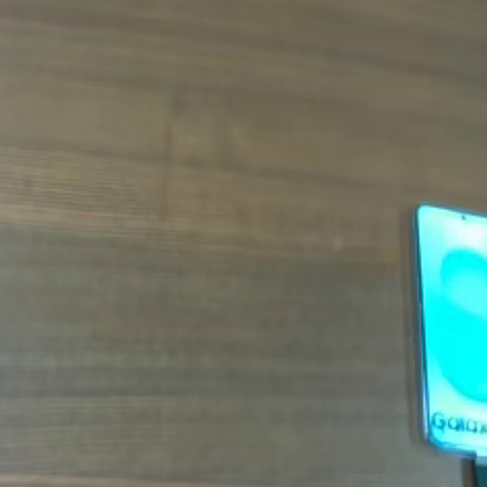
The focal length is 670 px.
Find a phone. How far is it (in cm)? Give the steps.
Pixel: (479, 403)
Opposite edges: (474, 214), (483, 459)
Apparent span = √((483 − 474)² + (459 − 214)²) = 245 px
Real span ≈ 14.8 cm
Distance = focal length × real span / apparent span = 670 × 14.8 / 245 = 40.5 cm
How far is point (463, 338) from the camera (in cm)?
38.7
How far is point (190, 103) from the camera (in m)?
0.418
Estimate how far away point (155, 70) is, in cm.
42.2
